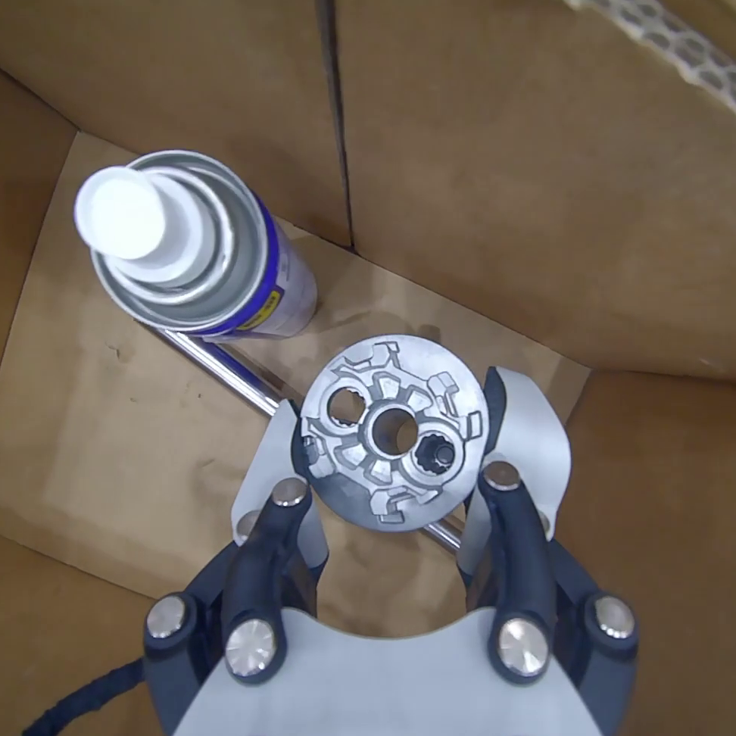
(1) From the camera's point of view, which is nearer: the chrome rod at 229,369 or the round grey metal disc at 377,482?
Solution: The round grey metal disc.
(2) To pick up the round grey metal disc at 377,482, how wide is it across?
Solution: Around 5.4 centimetres across.
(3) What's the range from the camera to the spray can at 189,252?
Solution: Somewhere near 7.9 centimetres.
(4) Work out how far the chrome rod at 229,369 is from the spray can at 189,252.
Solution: It comes to 10.6 centimetres.
